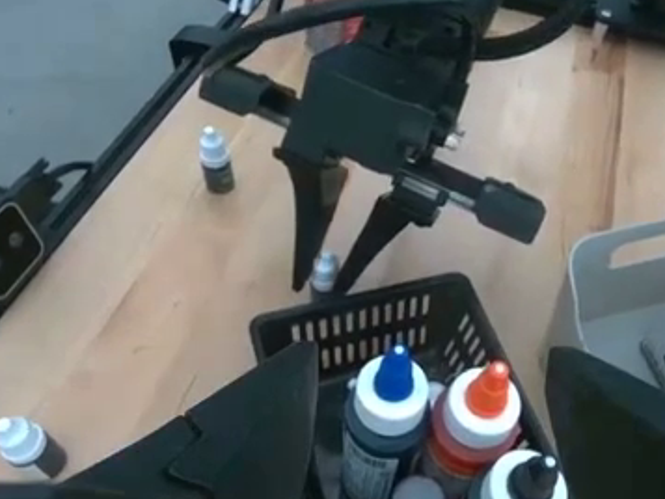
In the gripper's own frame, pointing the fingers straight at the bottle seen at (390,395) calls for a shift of 10 mm to the left and 68 mm down.
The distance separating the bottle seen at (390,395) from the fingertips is 117 mm.
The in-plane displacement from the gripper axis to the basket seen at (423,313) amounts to 8 mm to the right and 81 mm down.
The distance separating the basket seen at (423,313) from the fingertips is 210 mm.
